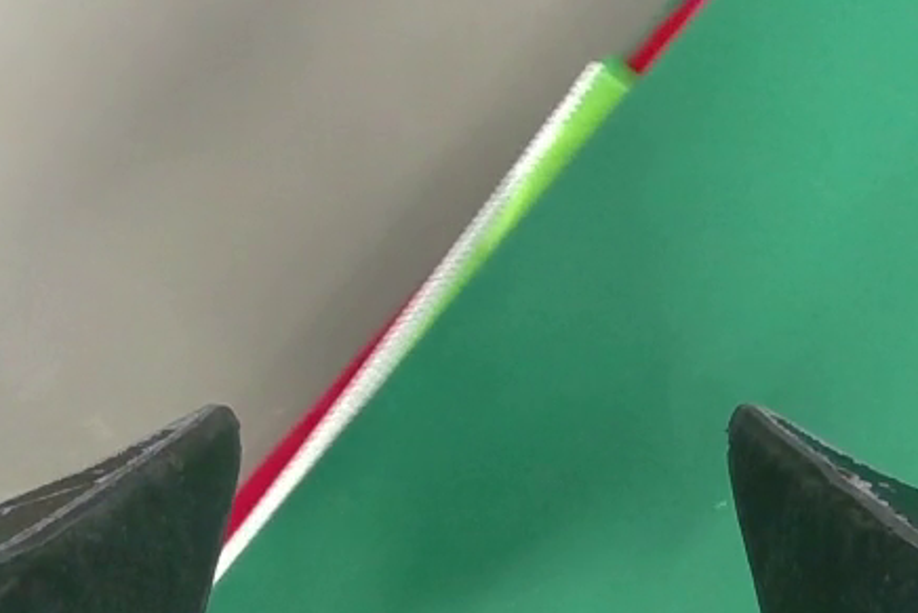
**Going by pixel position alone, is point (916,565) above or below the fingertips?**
Below

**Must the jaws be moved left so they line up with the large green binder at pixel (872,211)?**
Nope

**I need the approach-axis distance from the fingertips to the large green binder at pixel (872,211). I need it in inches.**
About 2.2 inches

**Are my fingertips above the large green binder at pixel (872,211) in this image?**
Nope

